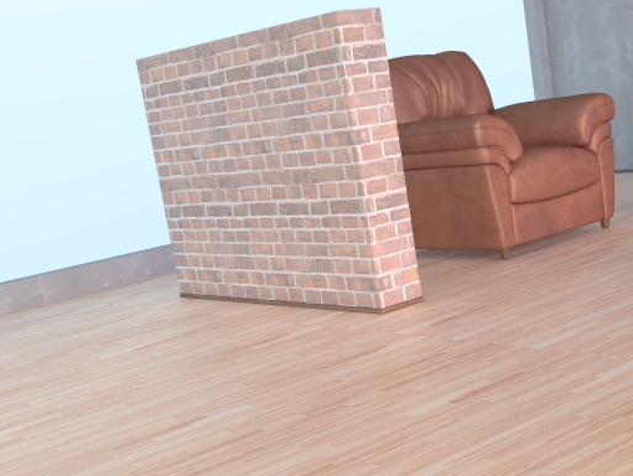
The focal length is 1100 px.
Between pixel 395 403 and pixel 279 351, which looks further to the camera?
pixel 279 351

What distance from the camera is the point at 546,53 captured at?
25.4ft

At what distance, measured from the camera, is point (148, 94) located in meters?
4.91

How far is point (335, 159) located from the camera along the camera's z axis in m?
3.96

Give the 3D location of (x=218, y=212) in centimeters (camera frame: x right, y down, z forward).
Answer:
(-40, -10, 465)

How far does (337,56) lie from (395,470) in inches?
75.8

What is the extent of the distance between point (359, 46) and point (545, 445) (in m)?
1.97

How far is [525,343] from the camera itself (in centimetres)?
314

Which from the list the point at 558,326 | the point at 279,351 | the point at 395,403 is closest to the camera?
the point at 395,403

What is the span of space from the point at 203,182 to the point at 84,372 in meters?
1.20

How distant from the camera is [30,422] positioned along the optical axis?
320 cm

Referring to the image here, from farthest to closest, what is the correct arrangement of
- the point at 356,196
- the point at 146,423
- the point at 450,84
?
the point at 450,84 → the point at 356,196 → the point at 146,423

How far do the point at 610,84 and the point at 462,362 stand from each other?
4.80 metres

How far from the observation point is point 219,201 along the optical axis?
4626 mm

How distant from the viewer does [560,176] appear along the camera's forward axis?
4.79 meters

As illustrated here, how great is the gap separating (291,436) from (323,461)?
0.78 feet

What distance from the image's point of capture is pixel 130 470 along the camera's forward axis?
101 inches

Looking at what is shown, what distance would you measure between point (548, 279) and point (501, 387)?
54.9 inches

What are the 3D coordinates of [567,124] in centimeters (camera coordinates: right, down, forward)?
(114, -52, 497)

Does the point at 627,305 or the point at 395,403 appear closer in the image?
the point at 395,403

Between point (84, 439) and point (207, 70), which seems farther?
point (207, 70)

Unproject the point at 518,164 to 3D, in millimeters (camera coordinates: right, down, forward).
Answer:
(862, -315, 4673)

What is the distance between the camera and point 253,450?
2565 mm
